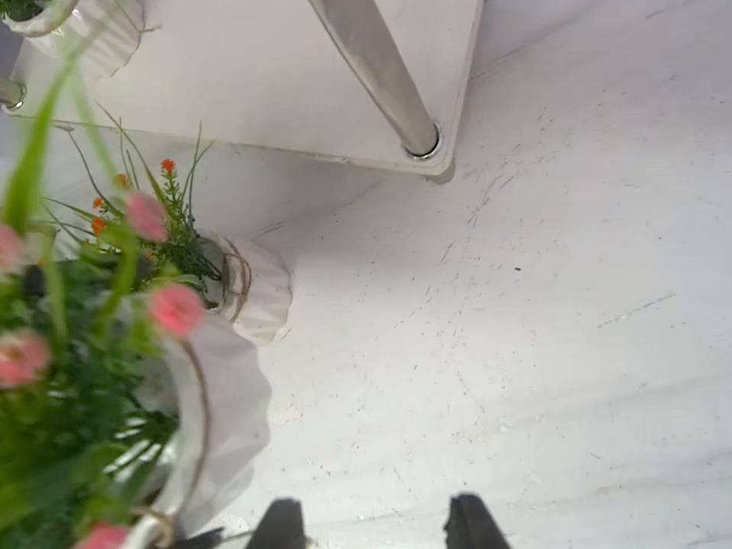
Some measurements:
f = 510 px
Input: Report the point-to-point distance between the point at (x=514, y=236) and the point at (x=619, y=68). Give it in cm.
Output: 14.8 cm
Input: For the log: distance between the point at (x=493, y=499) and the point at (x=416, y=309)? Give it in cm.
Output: 14.0 cm
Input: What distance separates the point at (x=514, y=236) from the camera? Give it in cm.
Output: 39.7 cm
